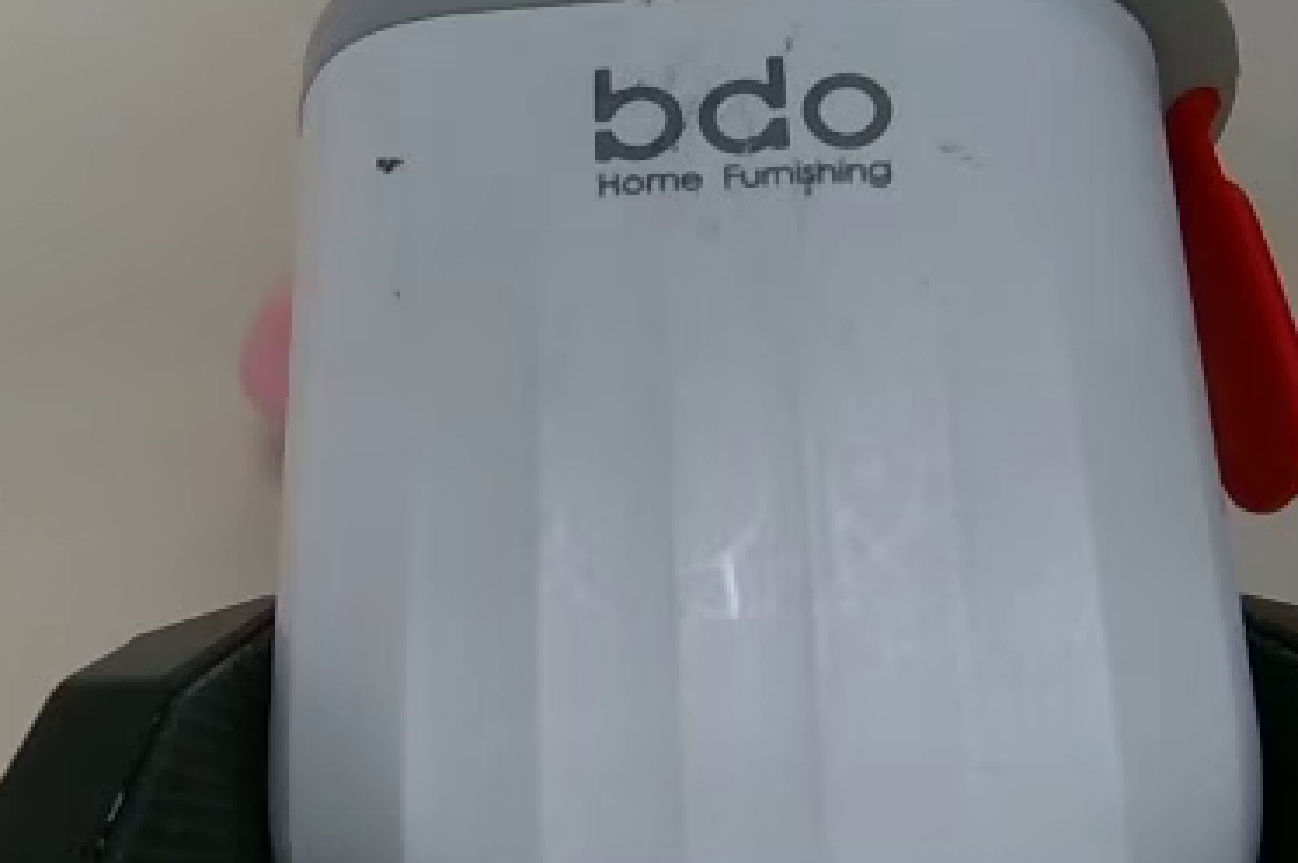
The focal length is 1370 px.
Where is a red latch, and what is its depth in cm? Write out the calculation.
Location: (1244, 328)
Edges: (1211, 92), (1281, 507)
Size in pixels = √((1281 − 1211)² + (507 − 92)²) = 421 px
True size ≈ 3.3 cm
Distance from the camera = focal length × true size / size in pixels = 1370 × 3.3 / 421 = 10.7 cm
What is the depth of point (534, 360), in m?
0.084
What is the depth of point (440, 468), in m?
0.082
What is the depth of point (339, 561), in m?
0.083
